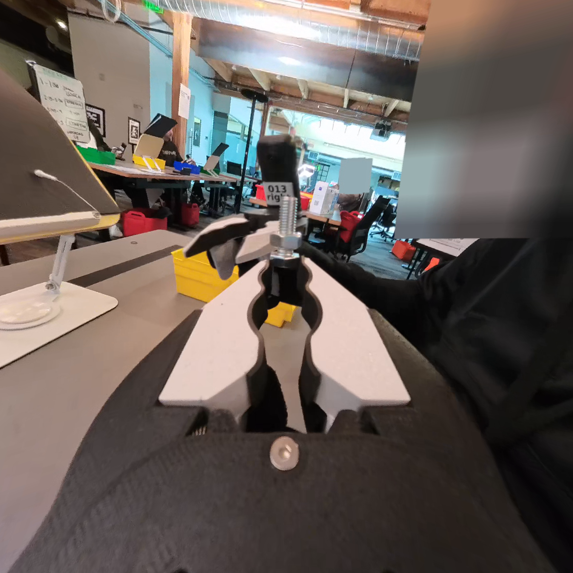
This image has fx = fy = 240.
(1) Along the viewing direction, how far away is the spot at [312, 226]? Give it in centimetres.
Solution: 198.2
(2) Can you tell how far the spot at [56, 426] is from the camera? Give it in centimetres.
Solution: 27.4
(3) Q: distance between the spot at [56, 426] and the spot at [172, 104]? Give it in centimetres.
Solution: 509.6
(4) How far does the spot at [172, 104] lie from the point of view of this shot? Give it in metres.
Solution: 3.941
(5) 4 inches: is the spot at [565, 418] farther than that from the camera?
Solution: Yes.
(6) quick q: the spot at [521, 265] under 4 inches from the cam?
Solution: No.
